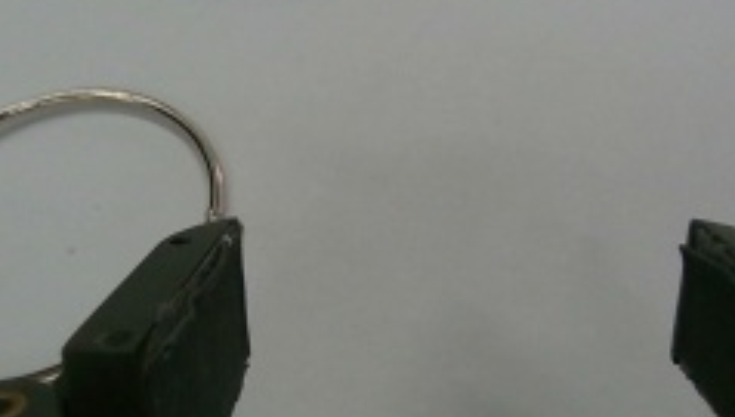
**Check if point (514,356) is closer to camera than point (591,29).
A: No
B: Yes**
B

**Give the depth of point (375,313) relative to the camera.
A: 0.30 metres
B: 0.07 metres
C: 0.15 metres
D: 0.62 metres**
C

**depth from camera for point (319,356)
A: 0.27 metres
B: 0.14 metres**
B

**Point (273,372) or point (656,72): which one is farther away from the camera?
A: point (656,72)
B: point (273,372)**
A

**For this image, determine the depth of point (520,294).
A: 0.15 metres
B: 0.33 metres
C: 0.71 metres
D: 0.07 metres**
A

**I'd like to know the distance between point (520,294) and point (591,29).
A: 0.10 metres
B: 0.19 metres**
A

